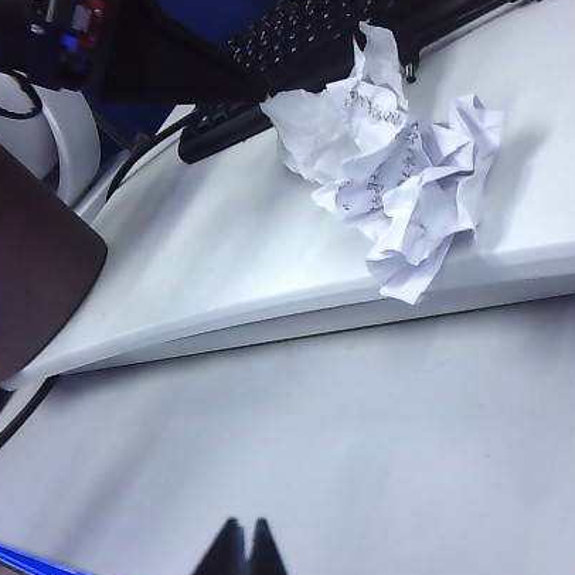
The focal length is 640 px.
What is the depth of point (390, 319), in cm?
32.1
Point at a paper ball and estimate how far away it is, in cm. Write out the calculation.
Position in the image: (391, 166)
Opposite edges: (330, 211), (472, 95)
Apparent span = sqrt((472 - 330)^2 + (211 - 95)^2) = 183 px
True span ≈ 7.4 cm
Depth = focal length * true span / apparent span = 640 * 7.4 / 183 = 25.9 cm
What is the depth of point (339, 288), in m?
0.298
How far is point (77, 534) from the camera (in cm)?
41.2
